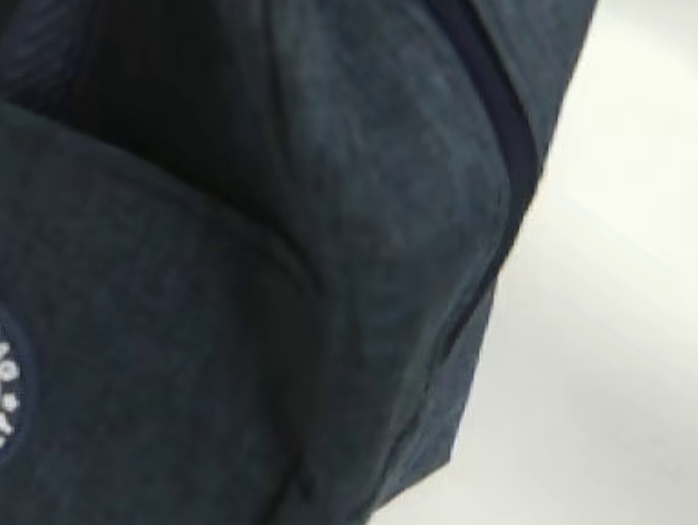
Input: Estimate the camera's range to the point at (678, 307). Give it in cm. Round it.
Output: 30 cm
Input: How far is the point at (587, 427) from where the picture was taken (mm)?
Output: 270 mm
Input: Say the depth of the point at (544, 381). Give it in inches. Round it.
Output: 11 in
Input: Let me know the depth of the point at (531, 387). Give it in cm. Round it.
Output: 28 cm
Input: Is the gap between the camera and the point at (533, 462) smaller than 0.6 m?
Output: Yep
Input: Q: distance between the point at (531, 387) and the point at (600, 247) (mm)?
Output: 63 mm
